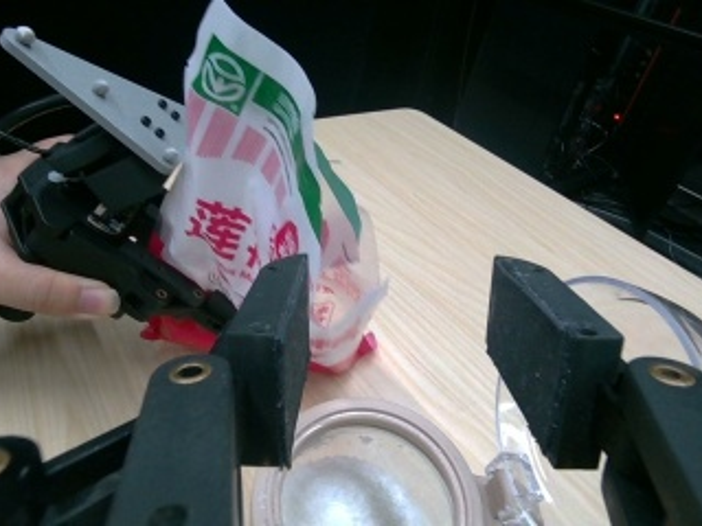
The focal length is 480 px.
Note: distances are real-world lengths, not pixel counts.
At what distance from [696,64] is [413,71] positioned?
878 millimetres

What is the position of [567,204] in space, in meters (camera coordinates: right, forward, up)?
(0.251, 0.549, 0.067)

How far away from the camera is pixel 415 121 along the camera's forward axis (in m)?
0.68

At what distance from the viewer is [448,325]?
36.5cm

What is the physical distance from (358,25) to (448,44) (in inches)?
11.62

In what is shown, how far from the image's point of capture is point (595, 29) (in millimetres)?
1356

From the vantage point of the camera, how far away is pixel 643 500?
0.06m

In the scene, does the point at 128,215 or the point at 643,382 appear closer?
the point at 643,382

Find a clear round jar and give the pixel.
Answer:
[367,478]

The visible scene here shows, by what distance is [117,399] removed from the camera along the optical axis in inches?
10.99

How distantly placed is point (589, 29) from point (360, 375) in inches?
57.34

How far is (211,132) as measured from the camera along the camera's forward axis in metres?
0.18

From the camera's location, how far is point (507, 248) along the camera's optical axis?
460 millimetres

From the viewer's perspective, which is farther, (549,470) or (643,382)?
(549,470)

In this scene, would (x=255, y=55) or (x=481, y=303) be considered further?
(x=481, y=303)

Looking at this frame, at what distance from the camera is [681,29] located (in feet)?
3.12

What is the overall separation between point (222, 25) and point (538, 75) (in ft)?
5.05

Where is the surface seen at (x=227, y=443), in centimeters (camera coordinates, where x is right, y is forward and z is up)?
(-1.4, 5.5, -2.1)
